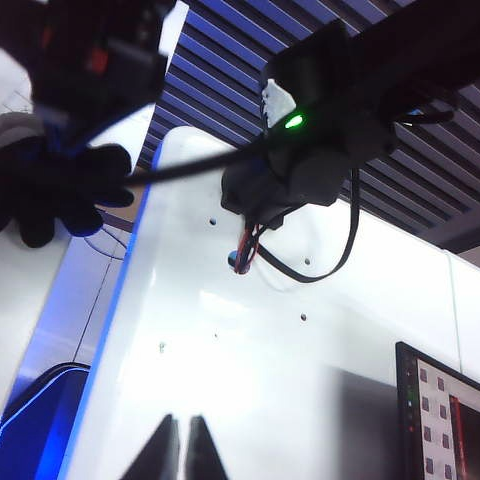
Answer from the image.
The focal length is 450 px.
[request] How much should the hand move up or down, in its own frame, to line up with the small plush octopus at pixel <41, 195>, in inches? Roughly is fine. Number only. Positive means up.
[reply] -1
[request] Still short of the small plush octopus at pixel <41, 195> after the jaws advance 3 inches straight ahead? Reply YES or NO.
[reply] YES.
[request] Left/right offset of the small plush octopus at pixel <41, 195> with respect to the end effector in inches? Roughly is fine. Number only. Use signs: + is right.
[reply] -4
